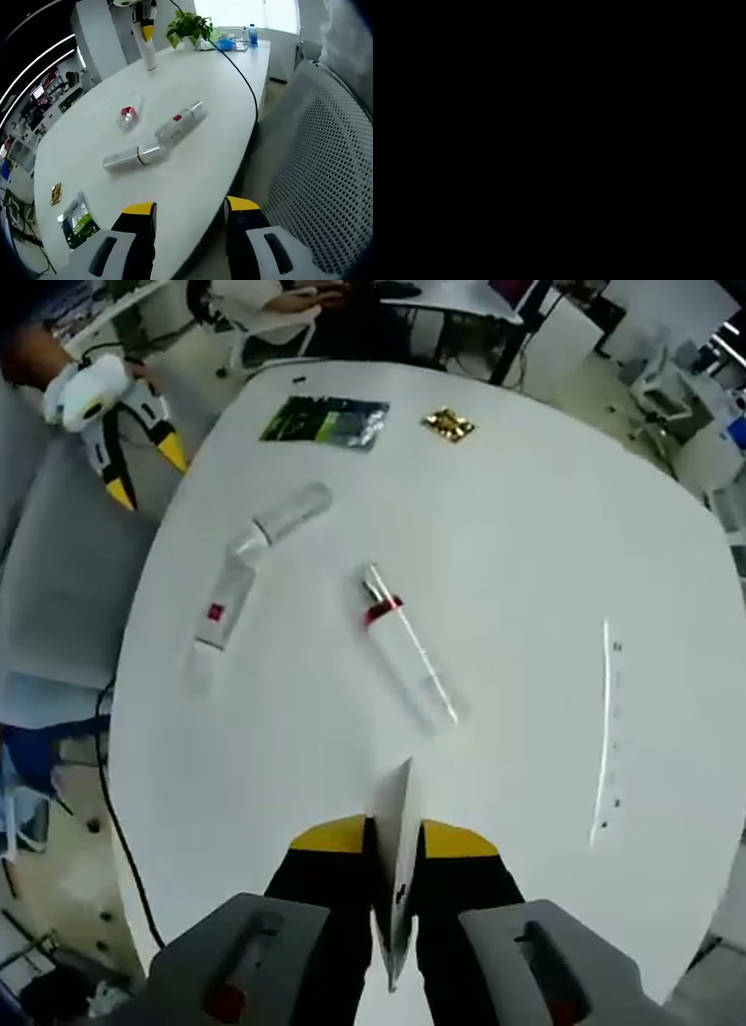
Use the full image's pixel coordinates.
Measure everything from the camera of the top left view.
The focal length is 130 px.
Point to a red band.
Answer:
(131, 110)

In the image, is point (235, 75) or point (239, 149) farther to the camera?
point (235, 75)

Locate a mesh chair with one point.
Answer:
(327,176)

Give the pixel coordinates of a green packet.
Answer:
(77, 216)

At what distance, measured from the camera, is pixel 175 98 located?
37.1 cm

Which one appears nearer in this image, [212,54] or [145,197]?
[145,197]

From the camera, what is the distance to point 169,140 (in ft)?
0.815

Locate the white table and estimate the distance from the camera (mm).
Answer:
[194, 176], 200 mm

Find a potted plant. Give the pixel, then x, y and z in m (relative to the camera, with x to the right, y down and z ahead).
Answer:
(189, 29), at (0.014, -0.805, 0.739)

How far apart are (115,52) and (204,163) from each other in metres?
3.092

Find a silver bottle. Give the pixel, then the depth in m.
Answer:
(132, 157), 0.215 m

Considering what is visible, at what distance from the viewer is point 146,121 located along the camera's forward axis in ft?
1.068

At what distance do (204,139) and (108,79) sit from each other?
1.029m

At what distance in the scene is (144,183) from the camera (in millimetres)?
207

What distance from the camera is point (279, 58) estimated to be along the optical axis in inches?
55.86

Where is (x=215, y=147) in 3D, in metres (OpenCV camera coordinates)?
(0.050, 0.013, 0.229)

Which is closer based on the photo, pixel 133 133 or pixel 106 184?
pixel 106 184

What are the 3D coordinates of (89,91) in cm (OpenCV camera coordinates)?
(-78.1, -38.2, 82.4)

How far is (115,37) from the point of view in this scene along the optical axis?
1921 millimetres

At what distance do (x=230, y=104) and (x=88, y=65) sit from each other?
10.343 feet

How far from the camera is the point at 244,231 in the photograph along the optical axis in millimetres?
62

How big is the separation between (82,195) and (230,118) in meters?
0.361

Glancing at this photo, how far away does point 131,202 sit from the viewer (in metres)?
0.187
